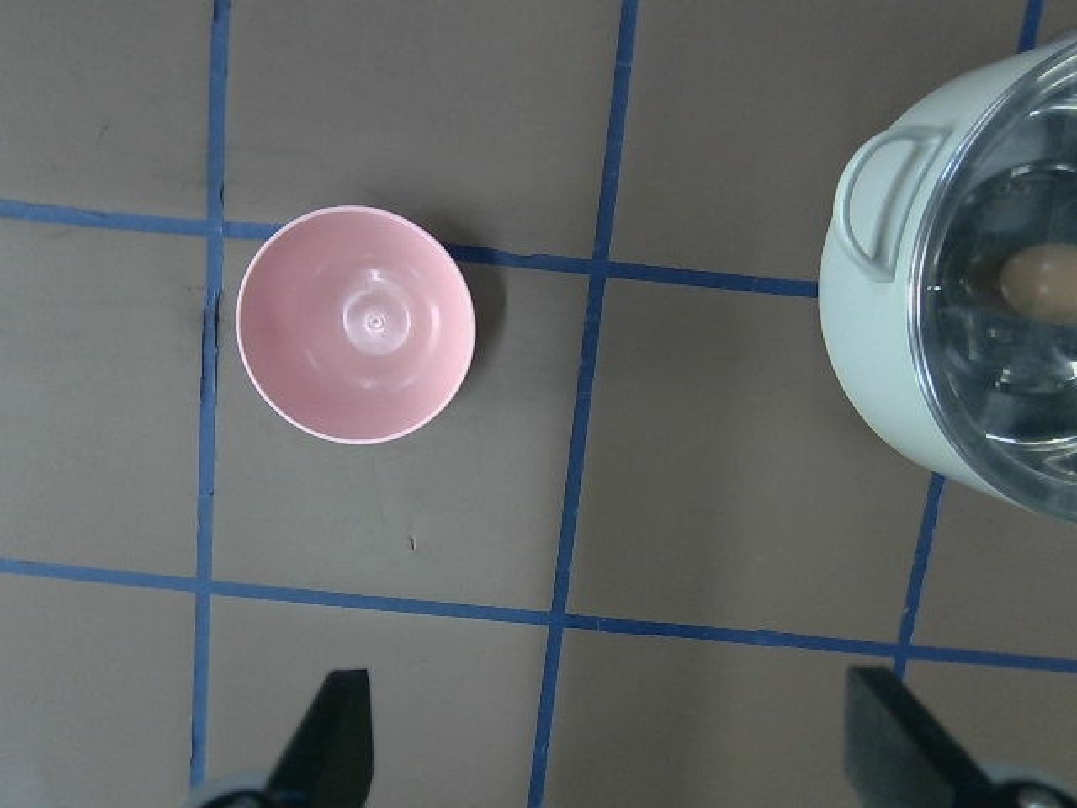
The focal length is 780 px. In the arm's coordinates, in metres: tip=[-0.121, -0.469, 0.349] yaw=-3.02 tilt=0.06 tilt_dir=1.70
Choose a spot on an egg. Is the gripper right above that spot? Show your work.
Egg: at (1037, 278)
Going straight down, the gripper lands at: (562, 405)
Gap right in the picture ≈ 0.260 m
Gap up in the picture ≈ 0.079 m
Picture right, in the arm's axes = (cos(yaw), sin(yaw)) = (cos(-3.02), sin(-3.02)) = (-0.993, -0.121)
Picture up, in the arm's axes = (-sin(yaw), cos(yaw)) = (0.121, -0.993)
Move = gap right · picture right + gap up · picture up = 0.260 · (-0.993, -0.121) + 0.079 · (0.121, -0.993) = (-0.249, -0.110) m
New position = tip + move = (-0.121, -0.469) + (-0.249, -0.110) = (-0.370, -0.579) m
Length of the move = √((-0.249)² + (-0.110)²) = 0.272 m
Lined up (within 0.02 m)? 0.272 ≥ 0.02, so no
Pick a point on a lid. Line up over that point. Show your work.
Lid: at (993, 310)
Going straight down, the gripper lands at: (562, 405)
Gap right in the picture ≈ 0.246 m
Gap up in the picture ≈ 0.061 m
Picture right, in the arm's axes = (cos(yaw), sin(yaw)) = (cos(-3.02), sin(-3.02)) = (-0.993, -0.121)
Picture up, in the arm's axes = (-sin(yaw), cos(yaw)) = (0.121, -0.993)
Move = gap right · picture right + gap up · picture up = 0.246 · (-0.993, -0.121) + 0.061 · (0.121, -0.993) = (-0.237, -0.090) m
New position = tip + move = (-0.121, -0.469) + (-0.237, -0.090) = (-0.358, -0.559) m
Length of the move = √((-0.237)² + (-0.090)²) = 0.254 m
Lined up before moving (within 0.02 m)? 0.254 ≥ 0.02, so no
